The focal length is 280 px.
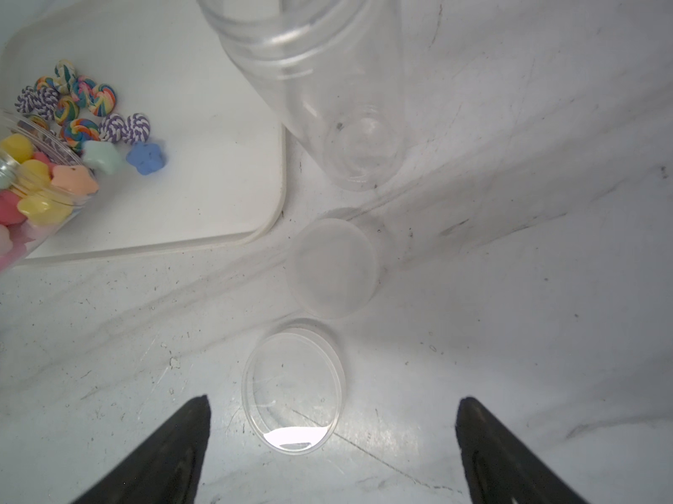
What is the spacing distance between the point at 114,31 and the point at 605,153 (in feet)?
1.224

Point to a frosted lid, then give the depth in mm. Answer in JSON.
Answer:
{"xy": [333, 270], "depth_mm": 174}

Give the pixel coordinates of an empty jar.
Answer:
(333, 108)

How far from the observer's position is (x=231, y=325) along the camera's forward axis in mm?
193

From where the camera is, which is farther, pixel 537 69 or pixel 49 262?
pixel 49 262

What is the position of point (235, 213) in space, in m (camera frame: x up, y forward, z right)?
(0.026, 0.197, -0.071)

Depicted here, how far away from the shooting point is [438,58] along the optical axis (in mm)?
169

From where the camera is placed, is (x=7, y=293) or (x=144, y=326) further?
(x=7, y=293)

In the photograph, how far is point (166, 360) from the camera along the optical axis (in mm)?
205

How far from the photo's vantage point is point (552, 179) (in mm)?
148

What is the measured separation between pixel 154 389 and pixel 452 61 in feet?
0.938

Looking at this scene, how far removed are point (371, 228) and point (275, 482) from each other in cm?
15.8

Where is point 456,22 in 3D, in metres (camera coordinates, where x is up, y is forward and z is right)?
(0.127, 0.168, 0.071)

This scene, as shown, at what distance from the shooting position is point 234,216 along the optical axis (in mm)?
197

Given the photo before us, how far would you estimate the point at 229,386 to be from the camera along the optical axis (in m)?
0.189

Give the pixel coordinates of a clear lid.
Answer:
(294, 384)

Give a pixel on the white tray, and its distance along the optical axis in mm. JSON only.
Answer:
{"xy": [202, 196], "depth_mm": 206}

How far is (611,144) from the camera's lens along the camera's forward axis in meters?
0.143

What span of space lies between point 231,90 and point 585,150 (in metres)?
0.222

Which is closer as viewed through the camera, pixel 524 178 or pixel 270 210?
pixel 524 178

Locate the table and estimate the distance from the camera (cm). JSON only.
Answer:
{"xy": [551, 305], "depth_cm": 14.4}

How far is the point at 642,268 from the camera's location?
13.5 centimetres
